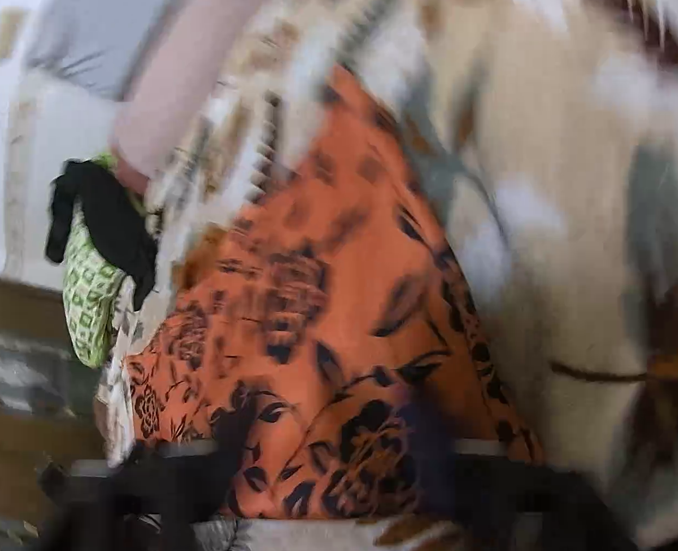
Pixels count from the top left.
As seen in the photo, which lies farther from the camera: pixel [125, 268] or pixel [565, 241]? pixel [125, 268]
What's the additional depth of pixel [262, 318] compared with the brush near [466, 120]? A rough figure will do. brush not visible
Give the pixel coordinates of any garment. [324, 335]
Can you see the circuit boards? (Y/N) N
